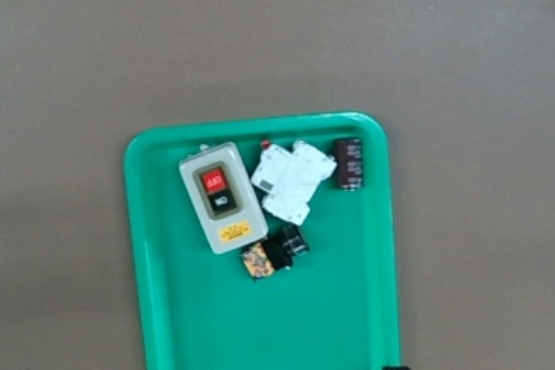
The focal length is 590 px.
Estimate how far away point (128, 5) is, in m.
0.59
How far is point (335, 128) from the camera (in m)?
0.59
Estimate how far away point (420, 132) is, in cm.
61.1
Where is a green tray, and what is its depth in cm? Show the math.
Location: (288, 349)
Edges: (138, 286), (393, 263)
Apparent span = √((393 - 138)² + (286 - 263)²) = 256 px
Physical span ≈ 26.3 cm
Distance from the camera = focal length · physical span / apparent span = 590 · 26.3 / 256 = 60.6 cm
